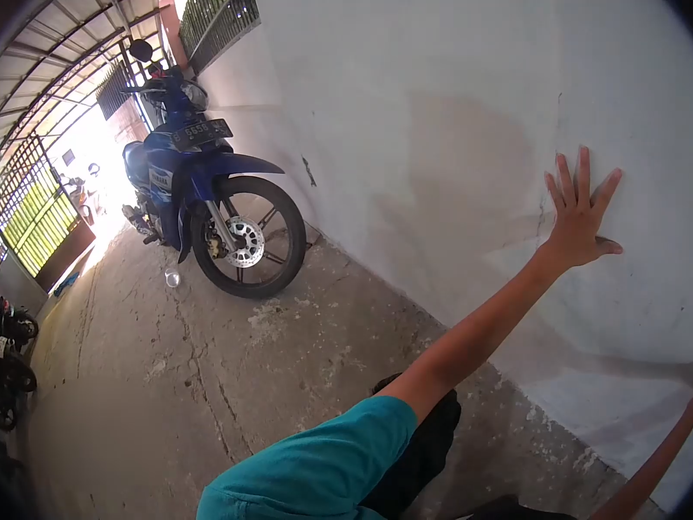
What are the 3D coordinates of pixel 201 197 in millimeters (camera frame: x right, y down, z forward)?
(-597, -256, 961)

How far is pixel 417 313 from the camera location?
930 mm

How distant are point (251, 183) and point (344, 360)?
0.778 metres

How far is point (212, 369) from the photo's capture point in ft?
3.119

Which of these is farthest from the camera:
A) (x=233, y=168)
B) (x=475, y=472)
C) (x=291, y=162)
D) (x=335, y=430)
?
(x=291, y=162)

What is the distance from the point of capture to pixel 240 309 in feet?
3.741

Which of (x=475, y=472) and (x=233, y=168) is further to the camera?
(x=233, y=168)

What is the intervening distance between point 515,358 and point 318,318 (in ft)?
2.339

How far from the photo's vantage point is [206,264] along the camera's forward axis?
1.114 metres

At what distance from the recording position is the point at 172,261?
1.561 m

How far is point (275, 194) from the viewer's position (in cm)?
103.3

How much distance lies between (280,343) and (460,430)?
714 mm

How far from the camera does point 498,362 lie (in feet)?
2.315

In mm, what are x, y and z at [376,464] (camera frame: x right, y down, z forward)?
(26, 182, 184)

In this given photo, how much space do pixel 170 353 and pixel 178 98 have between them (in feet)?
3.843

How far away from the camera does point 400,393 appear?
0.257 metres

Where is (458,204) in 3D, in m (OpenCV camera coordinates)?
(0.222, -0.110, 0.488)

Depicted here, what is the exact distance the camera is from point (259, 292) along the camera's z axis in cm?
113.7

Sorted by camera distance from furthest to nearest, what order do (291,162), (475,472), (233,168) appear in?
(291,162) > (233,168) > (475,472)

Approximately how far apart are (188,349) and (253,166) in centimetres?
86.5

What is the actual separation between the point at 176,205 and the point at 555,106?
126.8cm

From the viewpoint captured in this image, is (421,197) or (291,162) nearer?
(421,197)
